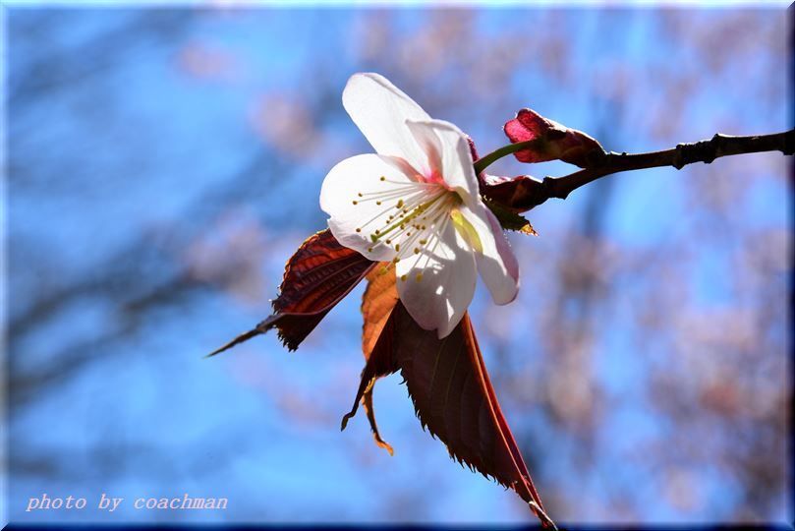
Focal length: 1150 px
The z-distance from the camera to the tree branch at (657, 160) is 152mm.
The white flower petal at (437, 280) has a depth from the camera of 167mm.
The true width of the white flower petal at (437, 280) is 12mm.
